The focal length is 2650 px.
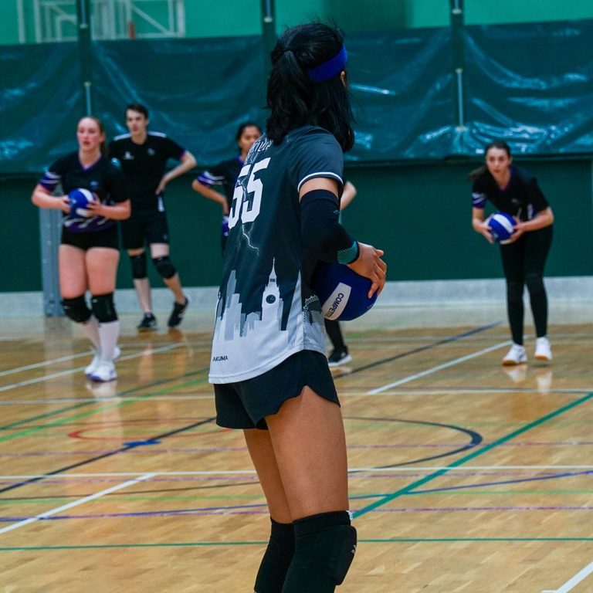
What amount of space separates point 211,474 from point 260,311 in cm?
643

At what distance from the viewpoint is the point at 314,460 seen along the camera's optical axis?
5904 millimetres

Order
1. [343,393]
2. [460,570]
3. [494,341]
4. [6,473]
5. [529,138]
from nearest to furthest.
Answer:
1. [460,570]
2. [6,473]
3. [343,393]
4. [494,341]
5. [529,138]

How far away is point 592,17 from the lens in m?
29.1

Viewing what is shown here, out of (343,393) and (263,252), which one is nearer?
(263,252)

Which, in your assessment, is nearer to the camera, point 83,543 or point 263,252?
point 263,252

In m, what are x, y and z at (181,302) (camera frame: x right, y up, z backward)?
(-1.16, -0.06, -26.62)

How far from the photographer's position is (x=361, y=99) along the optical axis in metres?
29.6

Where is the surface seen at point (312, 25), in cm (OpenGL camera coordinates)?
(4, 64, -622)

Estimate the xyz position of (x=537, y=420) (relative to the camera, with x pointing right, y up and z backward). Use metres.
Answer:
(1.33, -0.68, -14.56)

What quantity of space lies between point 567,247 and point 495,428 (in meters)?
15.5

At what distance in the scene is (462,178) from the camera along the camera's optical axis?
2985 centimetres

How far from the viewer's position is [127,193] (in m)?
18.4

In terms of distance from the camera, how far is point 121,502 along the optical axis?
11308 millimetres

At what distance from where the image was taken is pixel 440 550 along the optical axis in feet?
30.3

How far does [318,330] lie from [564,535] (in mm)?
3620

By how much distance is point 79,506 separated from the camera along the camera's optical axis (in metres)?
11.3

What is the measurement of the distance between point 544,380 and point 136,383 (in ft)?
10.5

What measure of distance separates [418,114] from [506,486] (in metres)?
18.7

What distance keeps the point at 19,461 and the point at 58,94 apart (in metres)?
17.8

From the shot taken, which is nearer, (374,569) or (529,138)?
(374,569)

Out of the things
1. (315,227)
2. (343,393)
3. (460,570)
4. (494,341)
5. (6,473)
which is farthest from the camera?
(494,341)

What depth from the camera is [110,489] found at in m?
11.9
